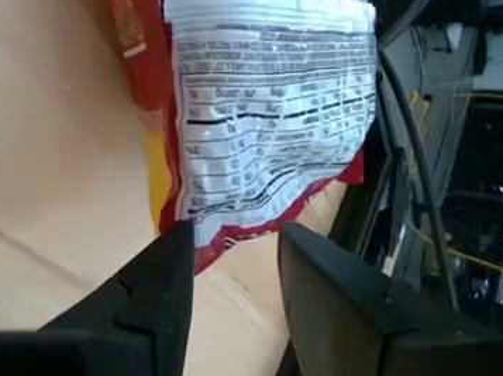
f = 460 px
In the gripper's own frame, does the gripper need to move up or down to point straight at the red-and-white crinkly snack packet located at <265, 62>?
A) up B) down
A
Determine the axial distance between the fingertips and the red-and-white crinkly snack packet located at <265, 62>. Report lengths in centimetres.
1.5 centimetres
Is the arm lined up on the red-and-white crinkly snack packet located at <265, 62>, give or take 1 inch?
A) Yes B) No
B
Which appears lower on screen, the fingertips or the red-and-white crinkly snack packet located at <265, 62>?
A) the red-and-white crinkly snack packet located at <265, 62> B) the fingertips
B
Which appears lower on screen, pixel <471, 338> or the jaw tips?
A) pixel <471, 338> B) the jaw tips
A
